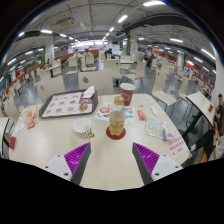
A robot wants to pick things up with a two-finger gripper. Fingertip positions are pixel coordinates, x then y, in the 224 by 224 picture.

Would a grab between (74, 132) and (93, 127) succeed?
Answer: Yes

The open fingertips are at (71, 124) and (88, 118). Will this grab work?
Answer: No

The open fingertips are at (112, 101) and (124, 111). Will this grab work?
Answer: Yes

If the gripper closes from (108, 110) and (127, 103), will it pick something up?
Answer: Yes

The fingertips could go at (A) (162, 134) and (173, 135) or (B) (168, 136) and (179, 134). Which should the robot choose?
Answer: A

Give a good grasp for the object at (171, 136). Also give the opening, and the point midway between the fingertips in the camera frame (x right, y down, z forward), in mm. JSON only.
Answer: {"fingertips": [[160, 135], [174, 137]], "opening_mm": 90, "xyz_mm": [280, 128, 361]}

